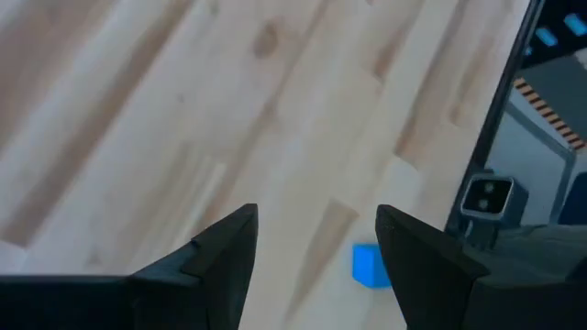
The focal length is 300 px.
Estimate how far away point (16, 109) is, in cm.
19.5
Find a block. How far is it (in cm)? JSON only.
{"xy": [369, 266], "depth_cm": 25.0}
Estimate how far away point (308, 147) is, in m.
0.263
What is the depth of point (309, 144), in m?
0.263
